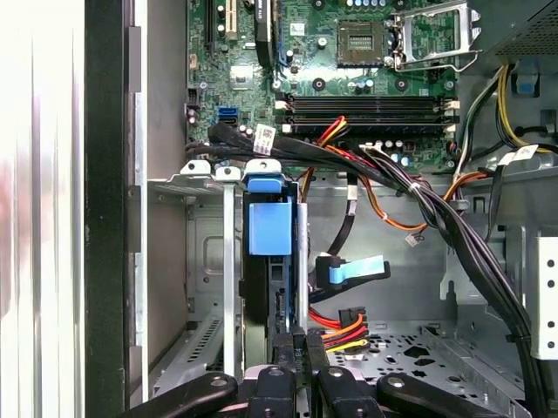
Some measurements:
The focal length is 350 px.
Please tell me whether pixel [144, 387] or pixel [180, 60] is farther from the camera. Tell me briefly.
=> Pixel [180, 60].
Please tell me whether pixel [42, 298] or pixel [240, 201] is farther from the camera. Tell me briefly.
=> Pixel [42, 298].
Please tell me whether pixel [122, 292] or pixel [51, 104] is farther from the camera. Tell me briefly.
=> Pixel [51, 104].
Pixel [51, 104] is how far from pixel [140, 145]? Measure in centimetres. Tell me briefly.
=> roughly 24.0 cm
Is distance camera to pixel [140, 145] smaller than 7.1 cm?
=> No
